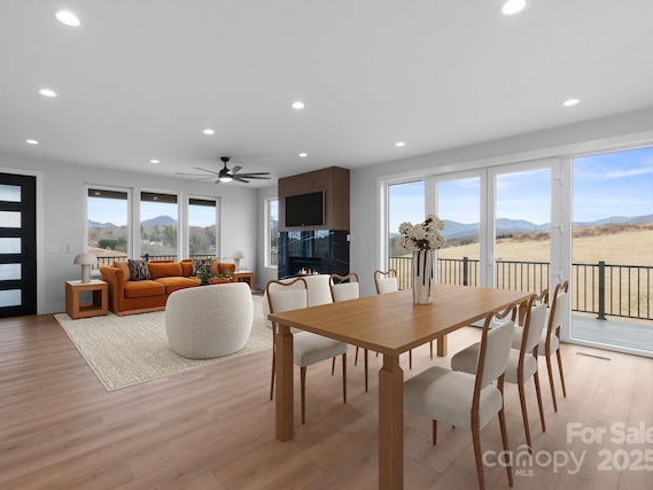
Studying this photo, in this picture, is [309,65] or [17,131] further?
[17,131]

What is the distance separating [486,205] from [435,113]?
1.72 m

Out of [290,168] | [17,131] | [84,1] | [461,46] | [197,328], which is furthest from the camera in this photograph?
[290,168]

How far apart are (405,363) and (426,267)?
52.4 inches

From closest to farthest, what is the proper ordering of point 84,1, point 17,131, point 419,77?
point 84,1, point 419,77, point 17,131

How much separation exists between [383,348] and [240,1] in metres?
2.00

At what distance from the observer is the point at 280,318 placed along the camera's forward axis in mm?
1945

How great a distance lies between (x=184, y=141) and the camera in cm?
446

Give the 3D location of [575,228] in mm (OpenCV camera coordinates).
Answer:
(2932, -190, 4002)

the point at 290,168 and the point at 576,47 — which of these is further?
the point at 290,168

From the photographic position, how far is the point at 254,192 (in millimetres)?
8265

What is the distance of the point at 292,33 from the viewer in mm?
2157

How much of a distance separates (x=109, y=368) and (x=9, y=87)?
8.67 feet

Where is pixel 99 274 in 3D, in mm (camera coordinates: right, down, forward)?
(-4201, 550, 6016)

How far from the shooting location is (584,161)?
3.94 m

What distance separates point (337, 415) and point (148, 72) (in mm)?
2990

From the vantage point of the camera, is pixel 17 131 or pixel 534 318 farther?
pixel 17 131

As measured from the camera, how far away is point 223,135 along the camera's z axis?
4.24 metres

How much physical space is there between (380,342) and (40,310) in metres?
6.39

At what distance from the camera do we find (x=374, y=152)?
16.6ft

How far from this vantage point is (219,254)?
772cm

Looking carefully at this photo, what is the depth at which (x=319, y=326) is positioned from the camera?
1.79 meters

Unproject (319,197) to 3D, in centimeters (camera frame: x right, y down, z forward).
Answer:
(-14, -87, 616)
